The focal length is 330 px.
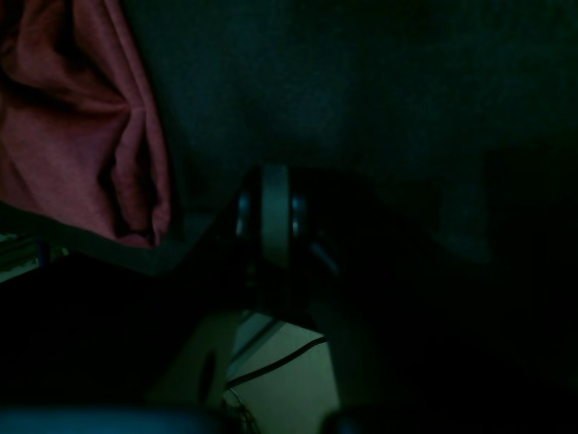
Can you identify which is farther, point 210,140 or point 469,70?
point 210,140

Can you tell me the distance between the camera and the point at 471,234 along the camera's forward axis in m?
0.092

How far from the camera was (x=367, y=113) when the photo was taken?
0.316ft

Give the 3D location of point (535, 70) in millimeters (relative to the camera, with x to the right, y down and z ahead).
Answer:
(54, -32, 73)

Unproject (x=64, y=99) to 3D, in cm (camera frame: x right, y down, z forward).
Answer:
(-12.1, -6.3, 17.3)

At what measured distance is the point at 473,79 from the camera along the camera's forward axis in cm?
7.9

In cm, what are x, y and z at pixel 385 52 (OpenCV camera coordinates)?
(2.6, -4.4, 8.8)

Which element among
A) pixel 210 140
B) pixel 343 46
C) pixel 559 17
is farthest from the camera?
pixel 210 140

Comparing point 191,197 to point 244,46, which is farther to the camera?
point 191,197

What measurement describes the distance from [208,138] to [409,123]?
0.081 meters

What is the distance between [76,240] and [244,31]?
0.237 m

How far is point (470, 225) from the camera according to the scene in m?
0.091

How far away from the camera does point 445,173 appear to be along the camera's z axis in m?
0.090

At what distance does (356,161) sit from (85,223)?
6.77 inches

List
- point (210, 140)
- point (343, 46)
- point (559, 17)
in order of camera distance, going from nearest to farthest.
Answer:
point (559, 17), point (343, 46), point (210, 140)

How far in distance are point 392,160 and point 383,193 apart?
0.010 m

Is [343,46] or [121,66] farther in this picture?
[121,66]

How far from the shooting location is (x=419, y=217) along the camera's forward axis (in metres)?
0.098

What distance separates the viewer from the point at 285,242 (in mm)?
88

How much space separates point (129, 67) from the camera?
5.80 inches

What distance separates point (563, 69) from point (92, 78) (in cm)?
18.1

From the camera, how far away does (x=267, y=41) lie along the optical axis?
106 mm
